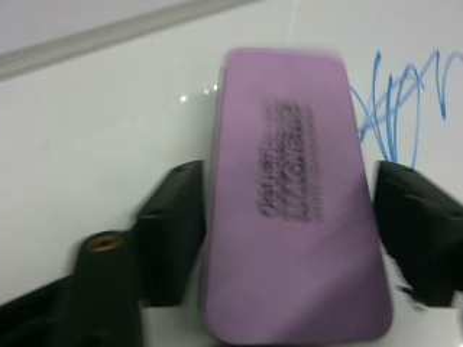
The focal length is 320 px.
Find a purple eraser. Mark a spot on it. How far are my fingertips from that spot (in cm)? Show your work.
Where the fingertips would meet: at (287, 194), depth ≈ 11.4 cm
Purple eraser: at (290, 210), depth ≈ 9.0 cm
Ahead = object depth - fingertip depth = 9.0 - 11.4 = -2.4 cm
Right of the fingertips ≈ -0.1 cm
Down from the fingertips ≈ 0.3 cm
Total distance = √(ahead² + right² + down²) = √((-2.4)² + (-0.1)² + 0.3²) = 2.4 cm
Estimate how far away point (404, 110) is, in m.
0.165
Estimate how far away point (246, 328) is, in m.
0.076
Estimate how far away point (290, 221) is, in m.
0.088
